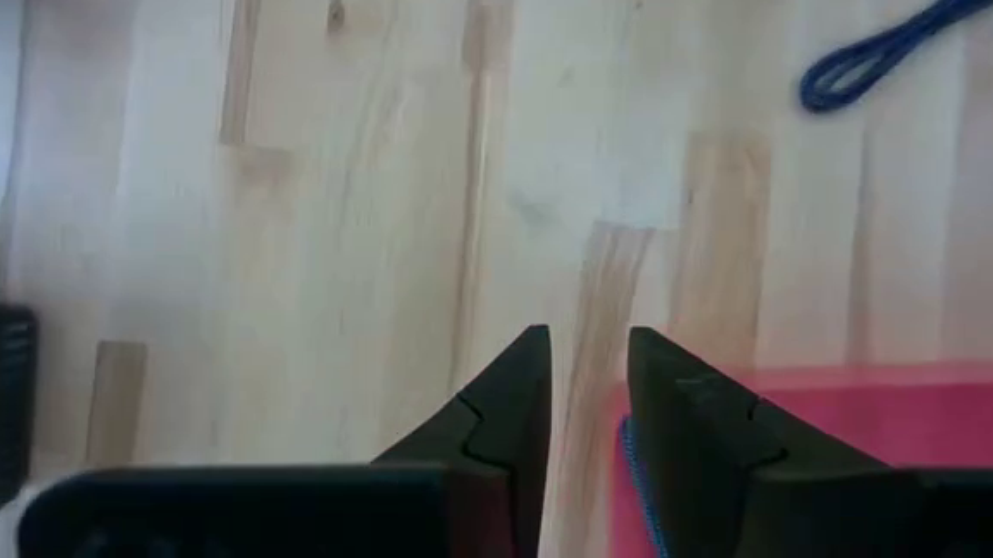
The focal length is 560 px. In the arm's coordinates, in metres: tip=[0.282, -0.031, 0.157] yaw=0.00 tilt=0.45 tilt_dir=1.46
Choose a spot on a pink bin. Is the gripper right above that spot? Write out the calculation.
Pink bin: at (950, 436)
Going straight down, the gripper lands at: (547, 326)
Offset right in the picture ≈ 0.197 m
Offset up in the picture ≈ -0.055 m
Picture right, in the arm's axes = (cos(yaw), sin(yaw)) = (cos(0.00), sin(0.00)) = (1.000, 0.000)
Picture up, in the arm's axes = (-sin(yaw), cos(yaw)) = (0.000, 1.000)
Move = offset right · picture right + offset up · picture up = 0.197 · (1.000, 0.000) + (-0.055) · (0.000, 1.000) = (0.197, -0.055) m
Goal = tip + move = (0.282, -0.031) + (0.197, -0.055) = (0.479, -0.086) m
Distance to move = √(0.197² + (-0.055)²) = 0.205 m
Lined up (within 0.02 m)? 0.205 ≥ 0.02, so no
